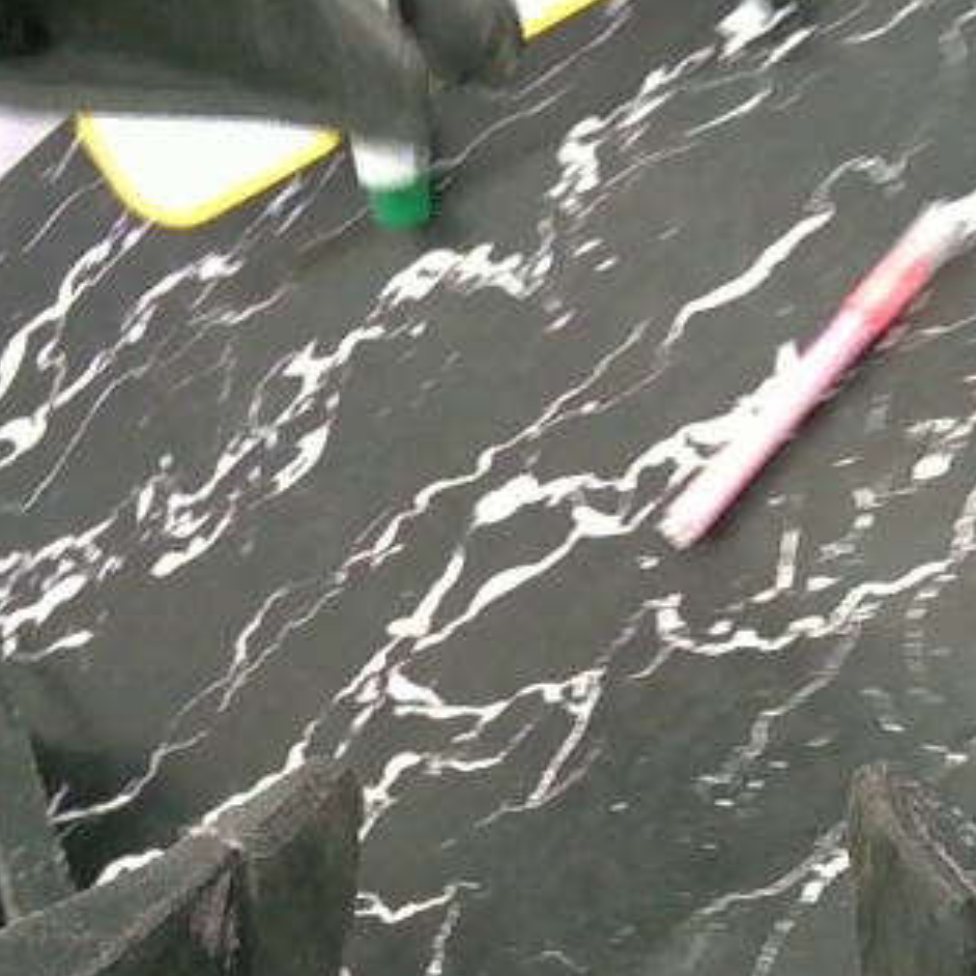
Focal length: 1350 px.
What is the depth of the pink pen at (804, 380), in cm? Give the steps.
Real size ≈ 12.2 cm
Opposite edges: (667, 535), (958, 208)
Apparent size = √((958 − 667)² + (535 − 208)²) = 438 px
Distance = focal length × real size ÷ apparent size = 1350 × 12.2 ÷ 438 = 37.6 cm
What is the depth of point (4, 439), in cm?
53.3
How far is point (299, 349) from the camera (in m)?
0.478
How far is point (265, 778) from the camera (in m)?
0.407
